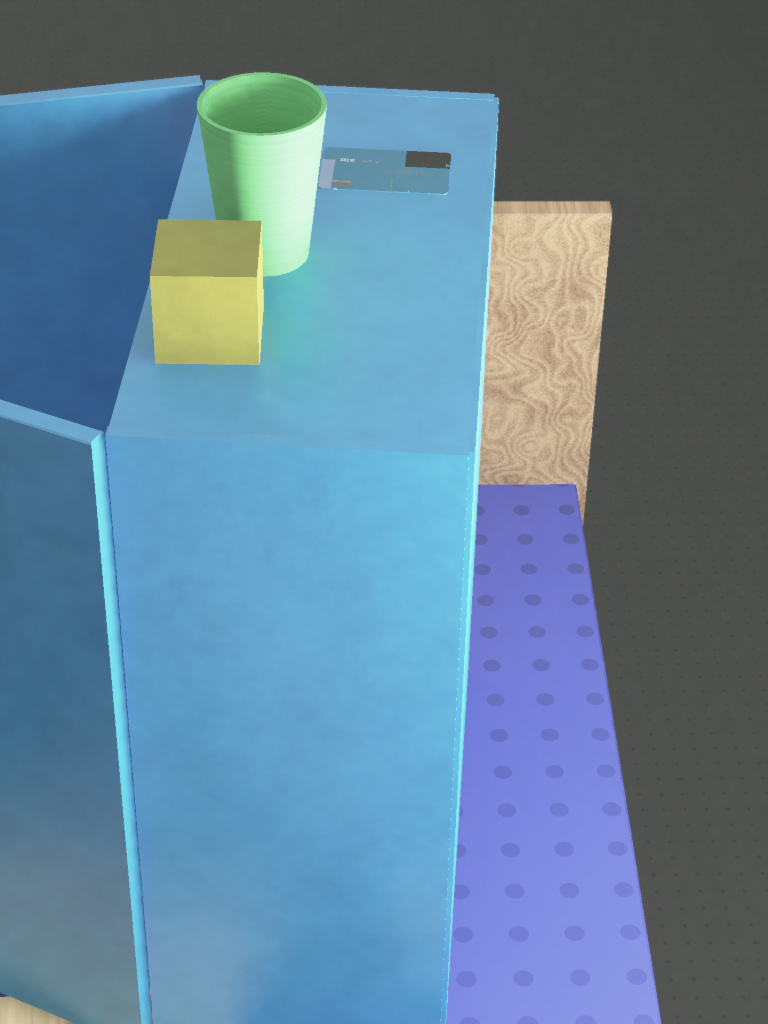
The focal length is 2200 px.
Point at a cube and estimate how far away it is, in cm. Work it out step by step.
Position in the image: (207, 292)
Edge pixels: (206, 363), (207, 220)
Size in pixels = sqrt((207 - 206)^2 + (363 - 220)^2) = 143 px
Actual size ≈ 8.5 cm
Distance from the camera = focal length * actual size / size in pixels = 2200 * 8.5 / 143 = 130.8 cm
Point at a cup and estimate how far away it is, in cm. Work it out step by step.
Position in the image: (265, 161)
Edge pixels: (207, 166), (317, 180)
Size in pixels = sqrt((317 - 207)^2 + (180 - 166)^2) = 111 px
Actual size ≈ 6.8 cm
Distance from the camera = focal length * actual size / size in pixels = 2200 * 6.8 / 111 = 134.8 cm
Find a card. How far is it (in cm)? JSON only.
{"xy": [385, 171], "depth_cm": 147.1}
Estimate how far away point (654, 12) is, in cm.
445.4
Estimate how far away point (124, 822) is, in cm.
143.1
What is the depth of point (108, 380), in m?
1.702
